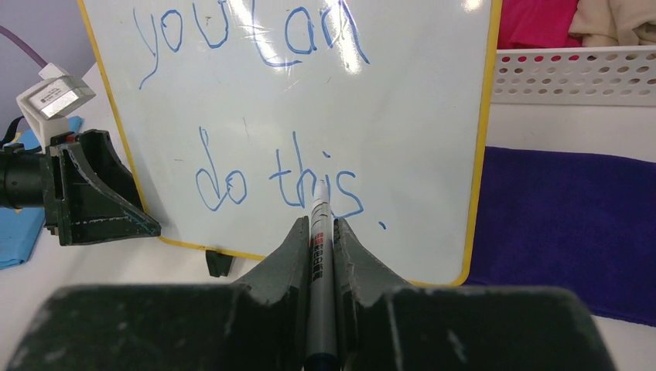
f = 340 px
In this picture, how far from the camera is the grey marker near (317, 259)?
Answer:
Around 4.6 in.
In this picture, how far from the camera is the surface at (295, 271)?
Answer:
Around 3.4 in.
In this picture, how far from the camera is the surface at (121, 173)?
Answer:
Around 15.2 in.
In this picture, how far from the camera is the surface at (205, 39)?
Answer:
Around 10.6 in.
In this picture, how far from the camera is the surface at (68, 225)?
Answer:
Around 12.3 in.
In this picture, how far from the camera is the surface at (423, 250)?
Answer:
Around 10.9 in.
